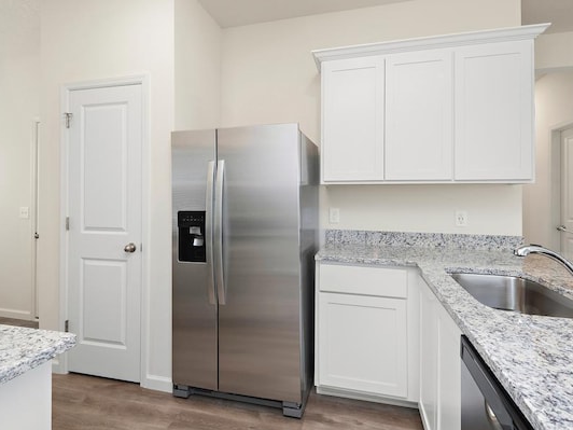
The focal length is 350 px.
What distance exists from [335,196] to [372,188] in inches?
11.7

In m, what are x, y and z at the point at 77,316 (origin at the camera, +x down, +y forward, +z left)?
(0.75, 2.50, 1.55)

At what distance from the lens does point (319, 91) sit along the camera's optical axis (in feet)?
9.60

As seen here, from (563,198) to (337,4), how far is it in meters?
3.32

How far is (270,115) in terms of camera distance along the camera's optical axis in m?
3.03

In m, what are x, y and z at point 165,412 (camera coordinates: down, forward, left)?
(1.21, 2.11, 0.75)

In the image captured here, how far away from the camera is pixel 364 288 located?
2180 mm

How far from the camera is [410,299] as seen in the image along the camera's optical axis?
6.92ft

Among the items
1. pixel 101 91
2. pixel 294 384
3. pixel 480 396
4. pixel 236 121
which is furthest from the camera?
pixel 236 121

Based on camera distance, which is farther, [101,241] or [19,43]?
[19,43]

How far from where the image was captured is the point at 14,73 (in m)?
3.57

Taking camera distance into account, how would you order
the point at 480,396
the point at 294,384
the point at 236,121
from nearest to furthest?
1. the point at 480,396
2. the point at 294,384
3. the point at 236,121

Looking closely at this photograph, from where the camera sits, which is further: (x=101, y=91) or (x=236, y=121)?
(x=236, y=121)

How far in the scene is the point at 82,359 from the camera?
2.50 metres

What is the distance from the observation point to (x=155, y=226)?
2378 mm

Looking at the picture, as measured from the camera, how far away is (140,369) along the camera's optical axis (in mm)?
2389

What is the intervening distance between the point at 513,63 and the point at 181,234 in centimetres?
237

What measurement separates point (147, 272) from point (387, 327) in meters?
1.63

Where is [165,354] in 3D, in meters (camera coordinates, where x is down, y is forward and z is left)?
(0.95, 2.34, 0.83)

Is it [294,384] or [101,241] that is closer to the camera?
[294,384]

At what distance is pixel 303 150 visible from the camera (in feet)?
7.30

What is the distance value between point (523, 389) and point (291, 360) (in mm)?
1547

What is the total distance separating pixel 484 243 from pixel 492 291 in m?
0.81
